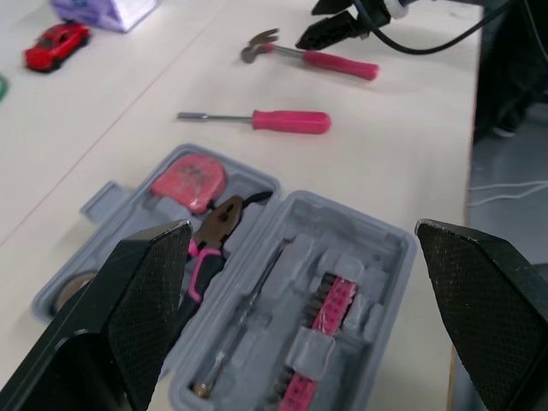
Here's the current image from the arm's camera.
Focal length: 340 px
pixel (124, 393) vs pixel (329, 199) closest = pixel (124, 393)
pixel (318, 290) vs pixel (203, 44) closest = pixel (318, 290)
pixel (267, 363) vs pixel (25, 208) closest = pixel (267, 363)
